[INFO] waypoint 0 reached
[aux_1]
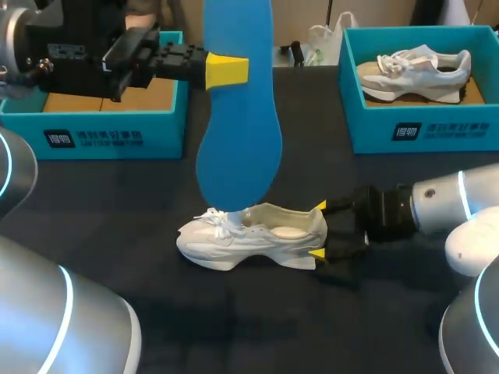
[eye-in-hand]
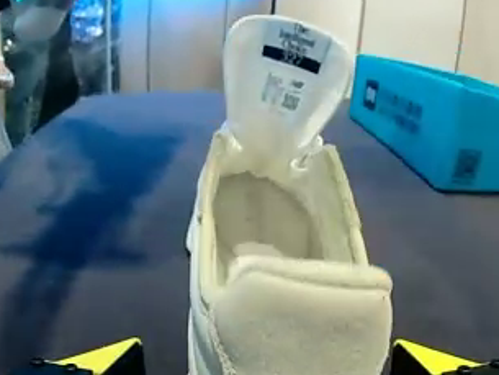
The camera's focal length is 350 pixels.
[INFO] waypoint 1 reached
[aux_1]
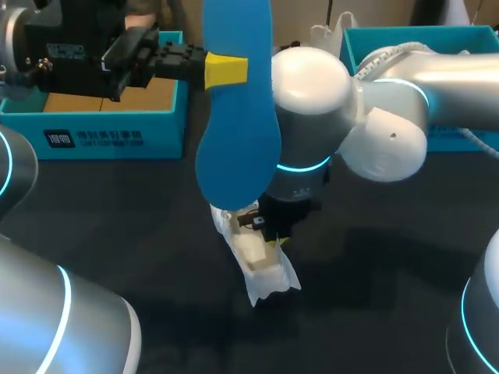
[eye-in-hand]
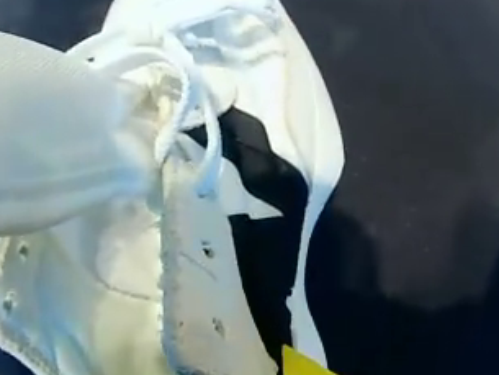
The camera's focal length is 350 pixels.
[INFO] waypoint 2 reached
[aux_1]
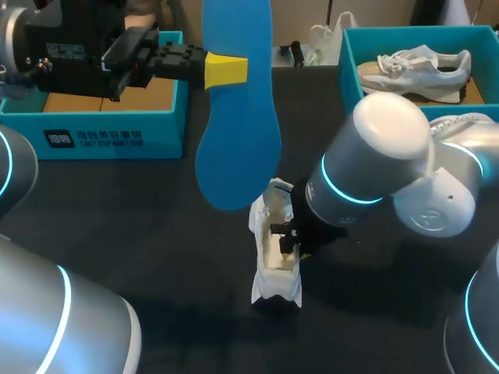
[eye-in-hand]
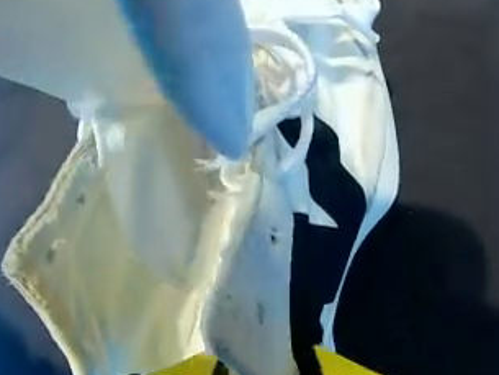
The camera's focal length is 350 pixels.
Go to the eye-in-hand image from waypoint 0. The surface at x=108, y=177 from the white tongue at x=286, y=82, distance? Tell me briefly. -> Close to 28.9 cm.
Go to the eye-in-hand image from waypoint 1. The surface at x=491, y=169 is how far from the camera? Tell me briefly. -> 21.0 cm from the camera.
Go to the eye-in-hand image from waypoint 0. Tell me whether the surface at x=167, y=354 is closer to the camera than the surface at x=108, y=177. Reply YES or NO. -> YES
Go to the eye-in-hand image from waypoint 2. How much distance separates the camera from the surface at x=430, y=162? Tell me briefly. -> Somewhere near 15.4 cm.
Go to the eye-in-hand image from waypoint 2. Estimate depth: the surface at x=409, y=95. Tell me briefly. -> It's about 16.4 cm away.
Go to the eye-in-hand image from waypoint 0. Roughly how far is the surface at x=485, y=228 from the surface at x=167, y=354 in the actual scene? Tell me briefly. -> approx 35.0 cm
